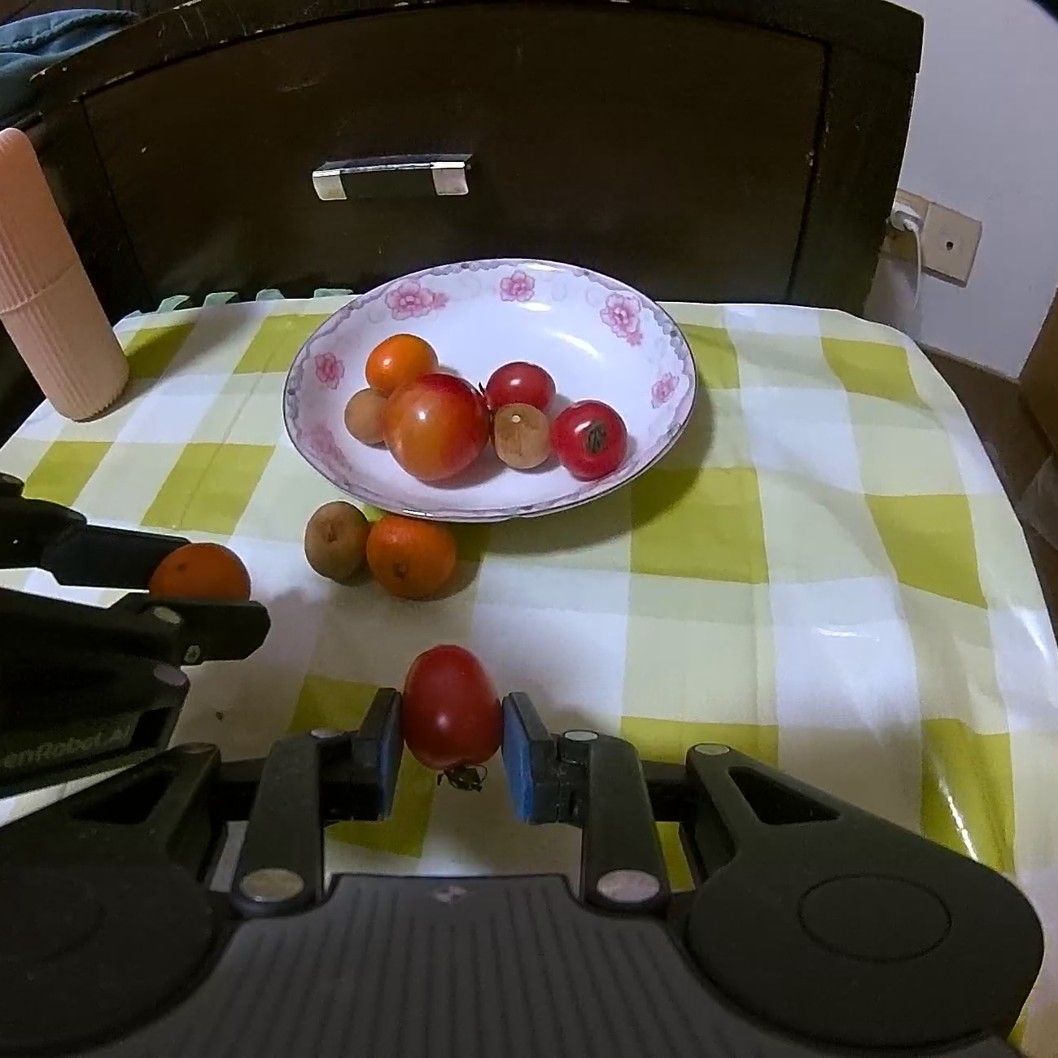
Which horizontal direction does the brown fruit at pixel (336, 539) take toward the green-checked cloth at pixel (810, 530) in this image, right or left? Right.
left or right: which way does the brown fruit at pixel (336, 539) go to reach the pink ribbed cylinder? Left.
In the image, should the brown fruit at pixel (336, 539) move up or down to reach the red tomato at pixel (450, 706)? Down.
